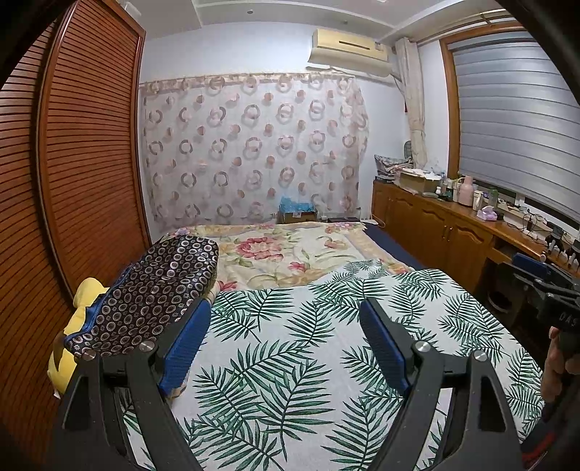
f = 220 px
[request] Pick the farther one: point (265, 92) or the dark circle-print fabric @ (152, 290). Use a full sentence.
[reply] Of point (265, 92) and the dark circle-print fabric @ (152, 290), the one with the larger depth is point (265, 92).
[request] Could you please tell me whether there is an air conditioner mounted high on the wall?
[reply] Yes, there is.
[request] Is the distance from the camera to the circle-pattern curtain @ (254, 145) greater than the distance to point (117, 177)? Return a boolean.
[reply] true
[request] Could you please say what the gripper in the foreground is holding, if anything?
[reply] Nothing; its jaws are open and empty.
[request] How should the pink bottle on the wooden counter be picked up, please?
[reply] Gently around its body, keeping it upright.
